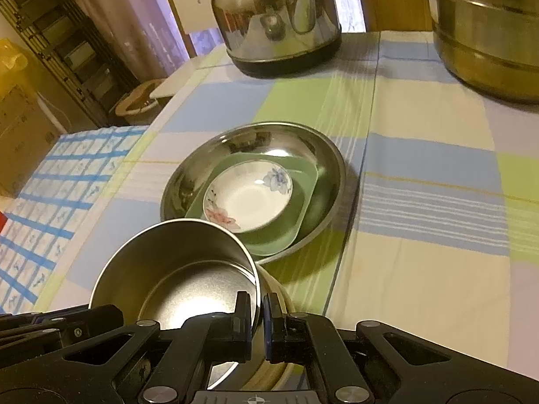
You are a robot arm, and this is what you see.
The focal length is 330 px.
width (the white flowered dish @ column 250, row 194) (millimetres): 104
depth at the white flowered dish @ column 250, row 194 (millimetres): 386
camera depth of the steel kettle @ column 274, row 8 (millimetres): 447
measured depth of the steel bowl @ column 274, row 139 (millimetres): 402
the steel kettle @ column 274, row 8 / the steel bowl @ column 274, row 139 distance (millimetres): 244
